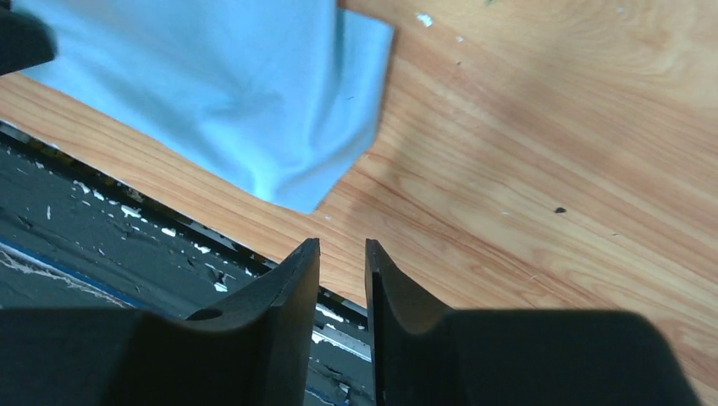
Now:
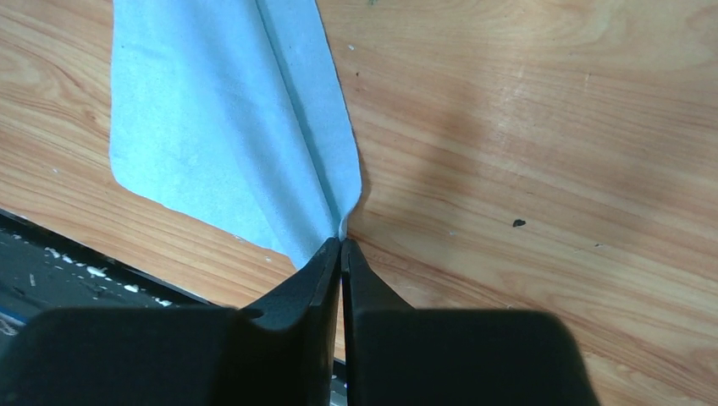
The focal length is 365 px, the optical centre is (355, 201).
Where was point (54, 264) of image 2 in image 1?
[81, 199]
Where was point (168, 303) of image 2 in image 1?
[207, 249]
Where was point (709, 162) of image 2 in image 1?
[712, 181]
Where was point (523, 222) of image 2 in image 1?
[564, 210]
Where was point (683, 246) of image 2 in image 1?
[676, 242]
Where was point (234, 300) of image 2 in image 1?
[281, 253]
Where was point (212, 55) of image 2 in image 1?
[322, 18]
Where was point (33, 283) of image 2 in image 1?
[49, 216]
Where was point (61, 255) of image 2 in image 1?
[91, 191]
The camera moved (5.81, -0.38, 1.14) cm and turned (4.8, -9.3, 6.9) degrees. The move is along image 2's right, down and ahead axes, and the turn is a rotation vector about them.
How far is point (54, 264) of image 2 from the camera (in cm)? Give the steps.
Match in image 1: (81, 199)
Lens distortion: small
With the camera's turn undone = (81, 199) rotated by (-4.8, 9.3, -6.9) degrees = (166, 255)
Shift in x = 166 - 54 = 112 px
Pixels from centre = 166 - 355 = -189 px
Depth = (focal length * move right - pixels from centre * move ahead) / shift = (365 * 5.81 - (-189) * 1.14) / 112 = (2120.65 - (-215.46)) / 112 = 2336.11 / 112 = 20.9 cm
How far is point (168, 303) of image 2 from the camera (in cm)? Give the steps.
Match in image 1: (207, 249)
Lens distortion: small
With the camera's turn undone = (207, 249) rotated by (-4.8, 9.3, -6.9) degrees = (279, 291)
Shift in x = 279 - 168 = 111 px
Pixels from centre = 279 - 355 = -76 px
Depth = (focal length * move right - pixels from centre * move ahead) / shift = (365 * 5.81 - (-76) * 1.14) / 111 = (2120.65 - (-86.64)) / 111 = 2207.29 / 111 = 19.9 cm
